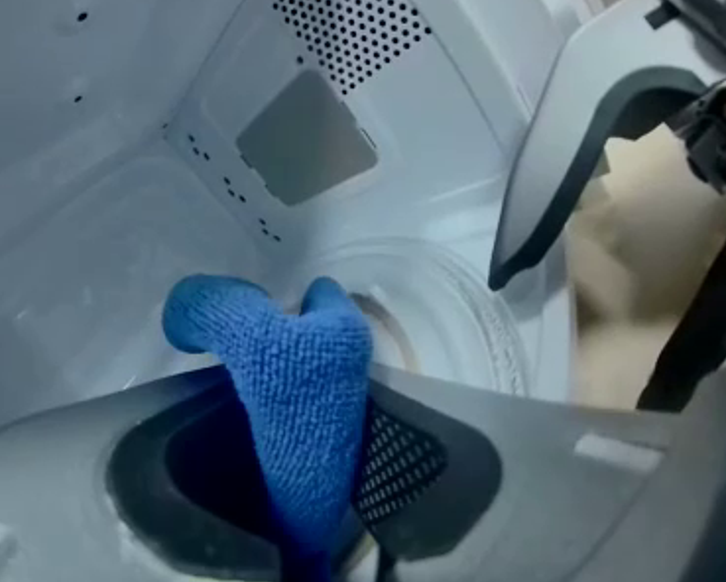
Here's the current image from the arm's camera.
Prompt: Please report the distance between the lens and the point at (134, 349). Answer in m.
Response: 0.220

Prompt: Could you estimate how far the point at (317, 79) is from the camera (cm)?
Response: 13.5

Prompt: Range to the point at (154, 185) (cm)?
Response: 22.0

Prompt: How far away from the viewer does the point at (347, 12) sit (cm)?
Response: 10.1

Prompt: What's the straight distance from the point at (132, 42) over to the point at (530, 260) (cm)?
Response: 21.1

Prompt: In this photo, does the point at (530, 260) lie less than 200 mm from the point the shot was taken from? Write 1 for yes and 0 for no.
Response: 1

